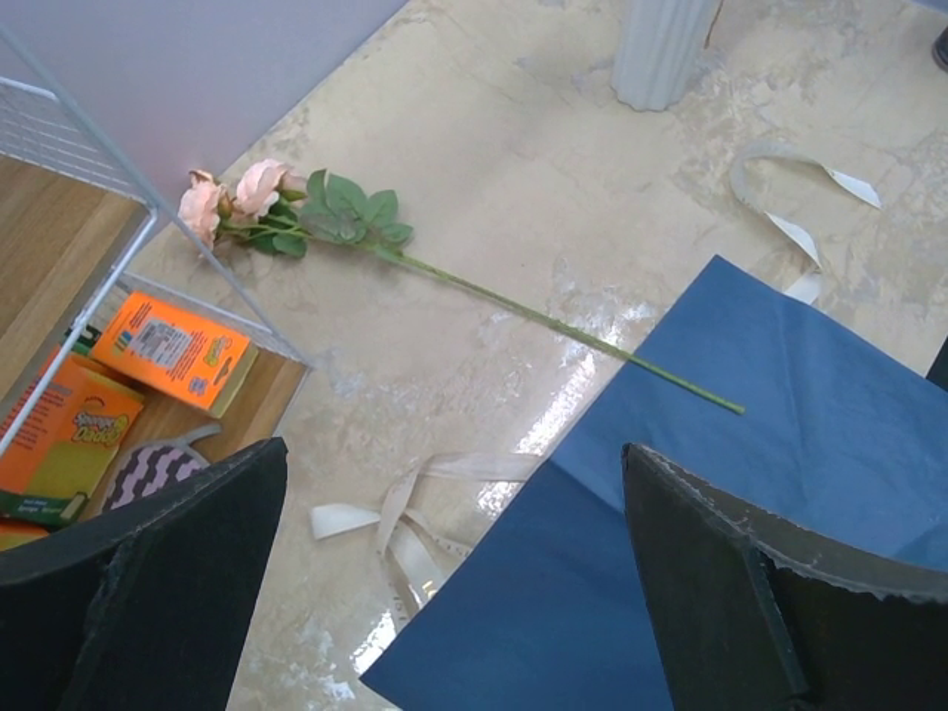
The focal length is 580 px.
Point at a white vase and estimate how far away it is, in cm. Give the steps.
Location: (662, 30)
Edge pixels: (622, 38), (695, 59)
Apparent span = sqrt((695 - 622)^2 + (59 - 38)^2) = 76 px
Real span ≈ 7.6 cm
Distance = focal length * real span / apparent span = 580 * 7.6 / 76 = 58.0 cm
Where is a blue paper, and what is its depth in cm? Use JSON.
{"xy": [837, 448], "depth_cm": 49.2}
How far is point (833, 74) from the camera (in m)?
0.642
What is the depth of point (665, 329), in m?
0.540
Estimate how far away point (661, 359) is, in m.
0.529
